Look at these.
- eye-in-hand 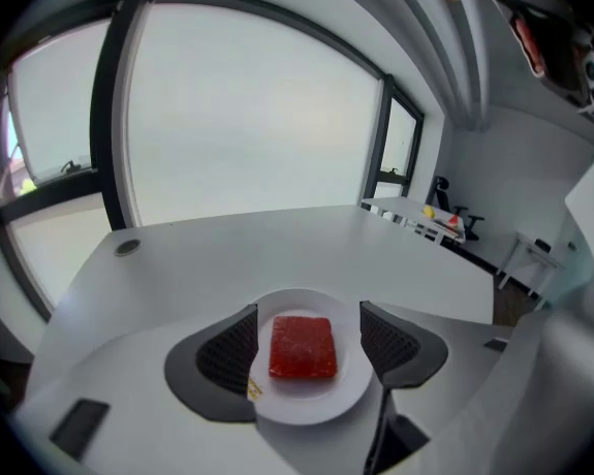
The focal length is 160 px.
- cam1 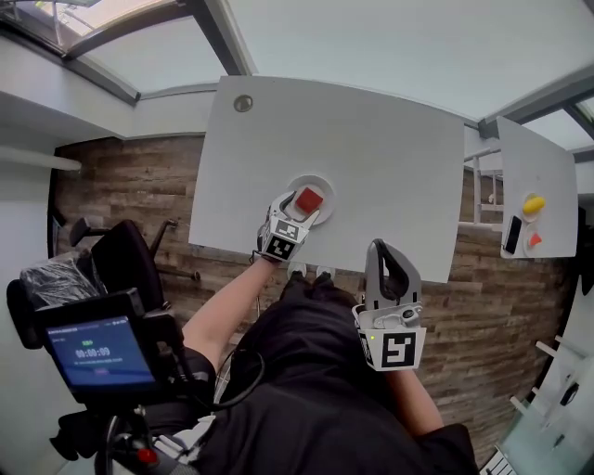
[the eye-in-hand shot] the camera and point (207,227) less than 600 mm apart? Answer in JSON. {"answer": true}
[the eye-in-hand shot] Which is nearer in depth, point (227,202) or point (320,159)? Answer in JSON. {"answer": "point (227,202)"}
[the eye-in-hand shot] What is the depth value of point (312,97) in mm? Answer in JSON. {"answer_mm": 704}
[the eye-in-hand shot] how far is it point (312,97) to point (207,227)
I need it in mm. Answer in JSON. {"answer_mm": 897}
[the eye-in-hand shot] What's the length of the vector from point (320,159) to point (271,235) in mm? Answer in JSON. {"answer_mm": 741}
